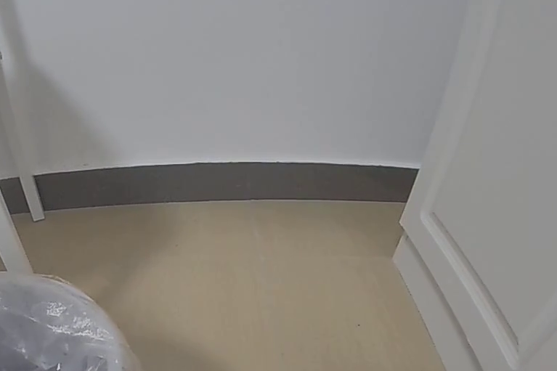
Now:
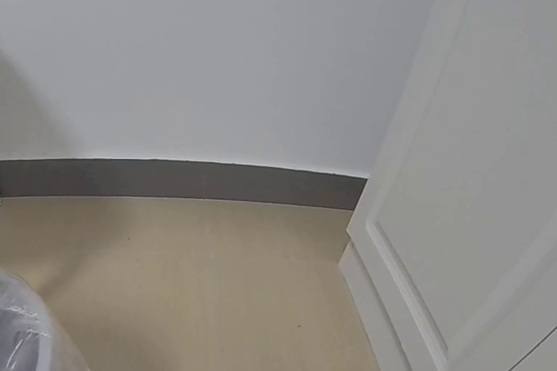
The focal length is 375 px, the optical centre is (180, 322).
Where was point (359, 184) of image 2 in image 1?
[411, 175]
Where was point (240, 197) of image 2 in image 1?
[286, 196]
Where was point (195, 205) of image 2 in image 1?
[241, 207]
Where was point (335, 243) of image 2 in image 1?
[388, 237]
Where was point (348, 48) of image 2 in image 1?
[386, 35]
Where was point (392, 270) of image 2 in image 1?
[453, 262]
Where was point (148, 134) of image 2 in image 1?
[189, 138]
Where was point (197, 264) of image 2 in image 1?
[249, 267]
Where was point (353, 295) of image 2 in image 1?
[410, 291]
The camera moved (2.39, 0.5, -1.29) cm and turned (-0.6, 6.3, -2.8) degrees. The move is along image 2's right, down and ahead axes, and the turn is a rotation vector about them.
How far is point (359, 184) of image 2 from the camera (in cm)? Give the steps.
Match in image 1: (411, 175)
Lens distortion: too large to triangulate
Depth by eye ≈ 81.7 cm
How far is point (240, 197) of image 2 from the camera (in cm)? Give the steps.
Match in image 1: (286, 196)
Lens distortion: too large to triangulate
Depth by eye ≈ 84.5 cm
